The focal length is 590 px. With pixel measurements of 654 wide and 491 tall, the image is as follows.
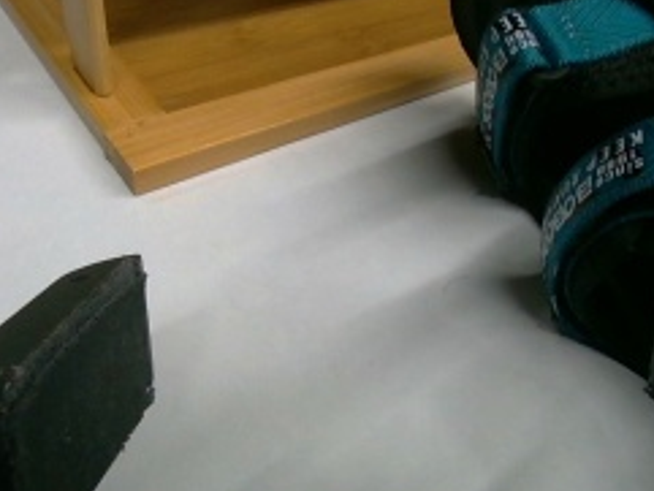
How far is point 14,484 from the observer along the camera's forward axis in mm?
64

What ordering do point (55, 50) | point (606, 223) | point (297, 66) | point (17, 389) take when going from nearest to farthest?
1. point (17, 389)
2. point (606, 223)
3. point (55, 50)
4. point (297, 66)

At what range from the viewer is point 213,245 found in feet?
0.544

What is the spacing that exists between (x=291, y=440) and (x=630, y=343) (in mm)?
91

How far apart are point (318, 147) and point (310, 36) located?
63mm

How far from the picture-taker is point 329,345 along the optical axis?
0.151 m

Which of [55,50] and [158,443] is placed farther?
[55,50]

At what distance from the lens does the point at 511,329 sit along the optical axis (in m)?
0.163

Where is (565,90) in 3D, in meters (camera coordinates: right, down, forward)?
(0.061, -0.040, 0.148)

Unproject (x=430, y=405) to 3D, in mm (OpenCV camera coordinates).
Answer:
(25, 39, 144)

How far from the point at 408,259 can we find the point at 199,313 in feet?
0.204

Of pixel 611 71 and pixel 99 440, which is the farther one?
pixel 611 71

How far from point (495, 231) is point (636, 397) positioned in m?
0.063

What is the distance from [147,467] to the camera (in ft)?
0.411

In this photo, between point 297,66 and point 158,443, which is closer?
point 158,443

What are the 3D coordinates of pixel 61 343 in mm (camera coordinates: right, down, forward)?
(-32, 12, 72)

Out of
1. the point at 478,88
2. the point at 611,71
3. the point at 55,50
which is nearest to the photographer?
the point at 611,71

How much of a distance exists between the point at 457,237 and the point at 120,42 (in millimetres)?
137

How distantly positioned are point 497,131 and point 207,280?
0.091 metres

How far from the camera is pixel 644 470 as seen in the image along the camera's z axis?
0.142 m

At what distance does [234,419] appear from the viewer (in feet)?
0.443

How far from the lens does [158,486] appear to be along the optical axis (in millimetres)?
123

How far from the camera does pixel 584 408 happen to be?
15.0cm
